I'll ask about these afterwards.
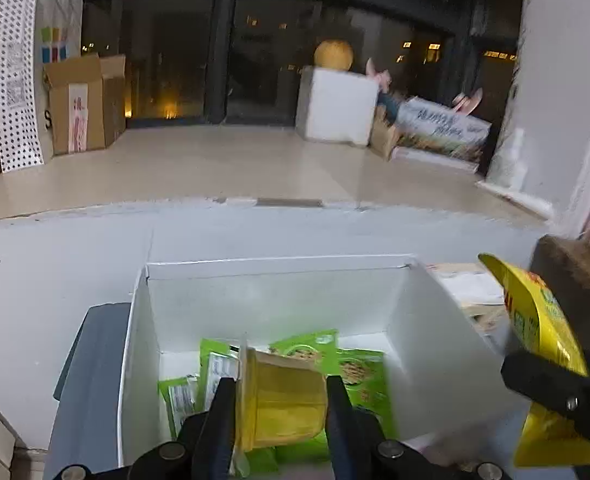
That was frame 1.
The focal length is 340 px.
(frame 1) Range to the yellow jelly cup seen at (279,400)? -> approx. 10.4 centimetres
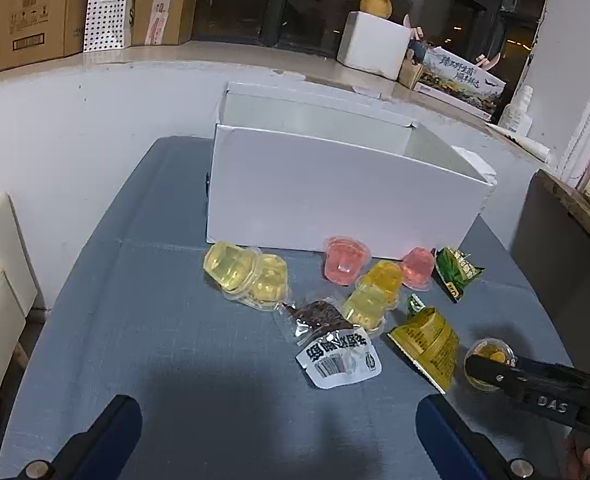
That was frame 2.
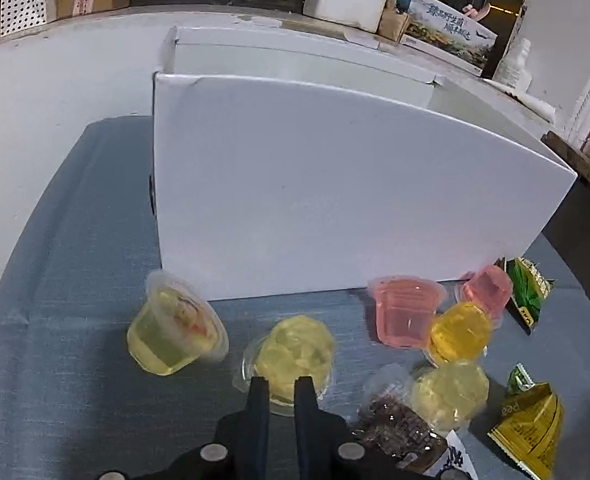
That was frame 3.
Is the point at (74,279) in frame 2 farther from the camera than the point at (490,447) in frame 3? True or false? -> true
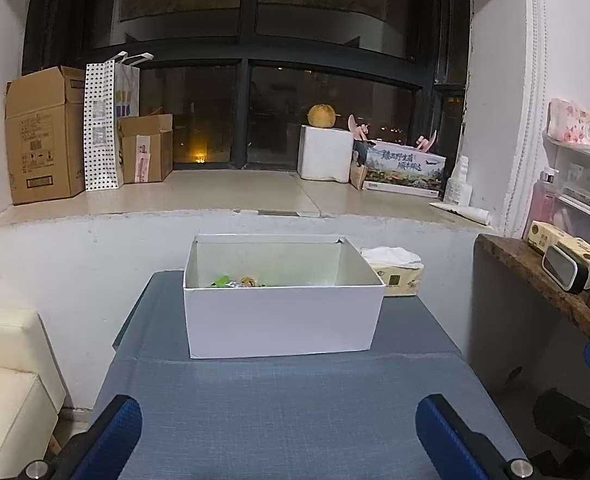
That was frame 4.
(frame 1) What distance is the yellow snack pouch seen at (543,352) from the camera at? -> approx. 10.6 centimetres
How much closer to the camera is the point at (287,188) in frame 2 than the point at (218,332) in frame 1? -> 4.8 centimetres
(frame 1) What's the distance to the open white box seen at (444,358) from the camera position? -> approx. 29.6 centimetres
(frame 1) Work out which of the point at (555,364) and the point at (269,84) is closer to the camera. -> the point at (555,364)
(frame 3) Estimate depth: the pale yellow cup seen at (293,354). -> approx. 13.3 centimetres
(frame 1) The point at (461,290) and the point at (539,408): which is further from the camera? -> the point at (461,290)
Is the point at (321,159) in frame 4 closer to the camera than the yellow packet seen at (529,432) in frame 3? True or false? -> false
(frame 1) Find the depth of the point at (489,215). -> approx. 54.6 centimetres
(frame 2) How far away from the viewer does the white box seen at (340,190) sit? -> approx. 29.9 centimetres
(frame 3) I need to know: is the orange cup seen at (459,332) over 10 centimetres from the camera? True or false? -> true
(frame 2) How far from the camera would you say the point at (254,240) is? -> approx. 32.2 centimetres
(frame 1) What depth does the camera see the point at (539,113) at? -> approx. 63.4 centimetres
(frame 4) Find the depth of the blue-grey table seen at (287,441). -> approx. 33.6 centimetres
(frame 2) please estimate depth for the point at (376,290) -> approx. 27.5 centimetres
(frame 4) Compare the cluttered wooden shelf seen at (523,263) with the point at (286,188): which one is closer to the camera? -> the cluttered wooden shelf seen at (523,263)
